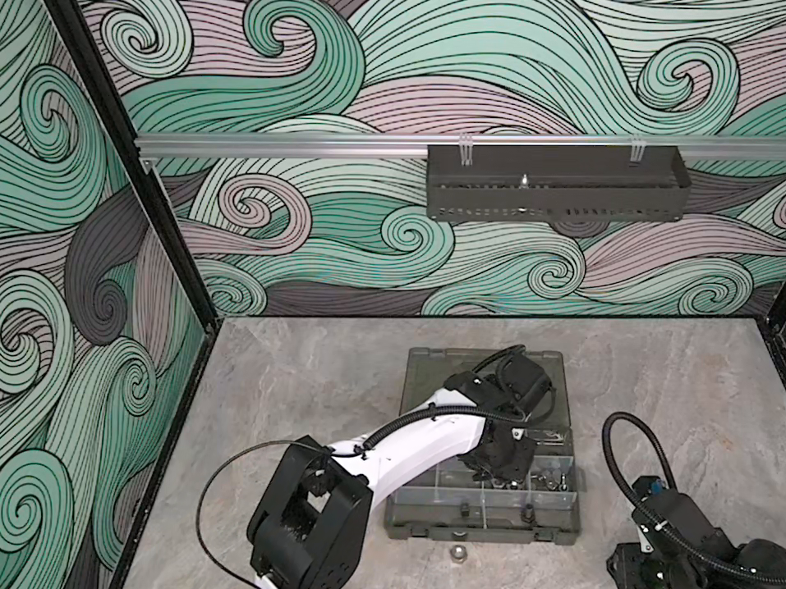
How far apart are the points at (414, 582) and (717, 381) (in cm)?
67.6
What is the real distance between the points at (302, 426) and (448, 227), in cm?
45.3
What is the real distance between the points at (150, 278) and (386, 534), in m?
0.62
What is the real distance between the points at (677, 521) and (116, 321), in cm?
88.3
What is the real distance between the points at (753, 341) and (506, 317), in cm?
50.2
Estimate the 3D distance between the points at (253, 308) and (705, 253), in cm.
92.9
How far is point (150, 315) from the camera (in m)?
1.06
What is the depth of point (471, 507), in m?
0.95
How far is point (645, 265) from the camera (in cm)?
118.8
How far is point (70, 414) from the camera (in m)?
0.85
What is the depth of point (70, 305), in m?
0.85
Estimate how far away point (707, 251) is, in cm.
116.2
